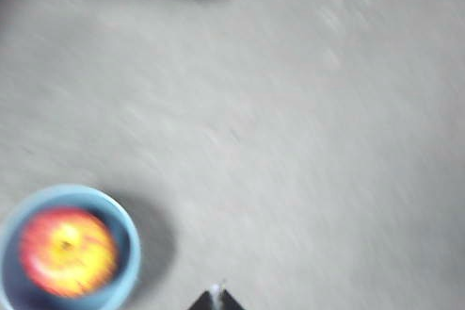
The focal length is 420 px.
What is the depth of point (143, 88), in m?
0.459
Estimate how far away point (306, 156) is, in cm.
41.6
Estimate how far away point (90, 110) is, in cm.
45.7
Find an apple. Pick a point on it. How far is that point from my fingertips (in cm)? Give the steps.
Where the fingertips would meet: pixel (217, 301), depth: about 13.4 cm
Apple: pixel (69, 251), depth: about 34.4 cm
Ahead = object depth - fingertip depth = 34.4 - 13.4 = 21.0 cm
Right of the fingertips: about -12.0 cm
Down from the fingertips: about 0.0 cm
Straight-line distance = sqrt(ahead^2 + right^2 + down^2) = sqrt(21.0^2 + (-12.0)^2 + 0.0^2) = 24.2 cm
